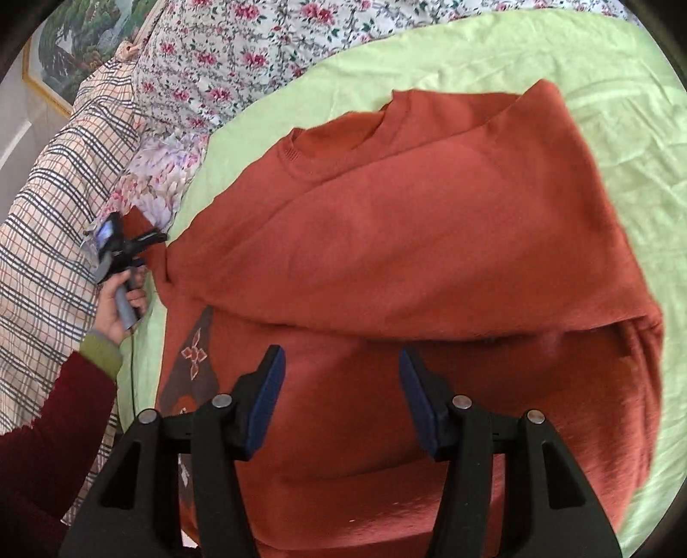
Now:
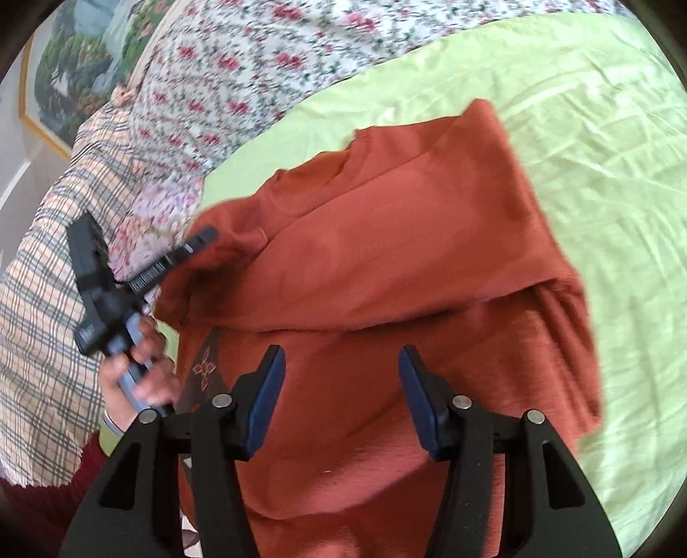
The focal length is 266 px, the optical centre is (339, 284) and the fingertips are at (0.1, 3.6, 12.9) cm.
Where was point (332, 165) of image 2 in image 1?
[362, 128]
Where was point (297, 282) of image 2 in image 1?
[309, 266]
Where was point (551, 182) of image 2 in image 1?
[625, 193]
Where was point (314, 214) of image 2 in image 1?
[336, 182]
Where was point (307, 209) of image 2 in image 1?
[328, 176]
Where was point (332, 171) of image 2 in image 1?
[362, 134]
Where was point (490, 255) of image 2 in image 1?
[573, 268]
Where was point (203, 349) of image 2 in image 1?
[194, 331]
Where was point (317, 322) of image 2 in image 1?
[329, 323]
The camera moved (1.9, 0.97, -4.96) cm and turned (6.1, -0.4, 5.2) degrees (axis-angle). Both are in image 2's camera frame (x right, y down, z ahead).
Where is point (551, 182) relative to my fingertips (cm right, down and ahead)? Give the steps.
Same point in image 1: (625, 193)
Lens distortion: too large to triangulate
Depth by eye ≈ 13.4 cm
Right of the camera ≈ 15.2 cm
Down from the camera ≈ -7.3 cm
Offset = (right, down, depth) − fingertips = (15.2, -7.3, 13.4) − (0.1, 3.6, 12.9) = (15.1, -10.9, 0.5) cm
If I closed now, would that point be between the fingertips? no
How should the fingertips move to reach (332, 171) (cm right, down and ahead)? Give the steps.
Same point in image 1: (362, 134)
Lens distortion: noticeable, but triangulation still works here
With the camera's turn undone = (362, 134) rotated by (-6.1, 0.4, -5.2) degrees = (351, 168)
Parallax in x = 351 − 332 = 19 px
Pixels from centre = 351 − 339 = 12 px
Depth = (focal length × move right − pixels from centre × move ahead) ÷ parallax = (266 × 1.9 − 12 × (-4.96)) ÷ 19 = (505.4 − (-59.52)) ÷ 19 = 564.92 ÷ 19 = 29.7 cm
Right of the camera ≈ -0.8 cm
Down from the camera ≈ -13.4 cm
Offset = (right, down, depth) − fingertips = (-0.8, -13.4, 29.7) − (0.1, 3.6, 12.9) = (-0.9, -17.0, 16.8) cm
If I closed now, would that point be between the fingertips? no
